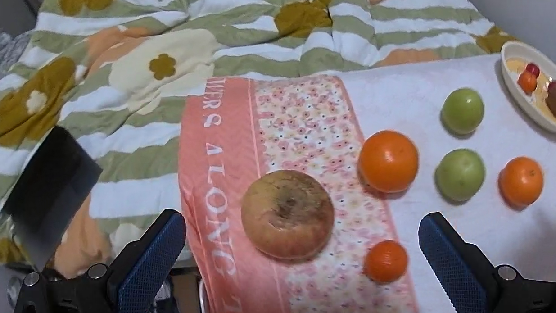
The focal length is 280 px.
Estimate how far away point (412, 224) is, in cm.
24.3
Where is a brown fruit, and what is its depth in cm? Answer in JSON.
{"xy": [287, 210], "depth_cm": 18.9}
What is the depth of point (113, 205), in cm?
42.5
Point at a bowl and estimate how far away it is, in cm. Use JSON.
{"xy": [514, 50], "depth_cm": 38.4}
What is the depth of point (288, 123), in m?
0.30
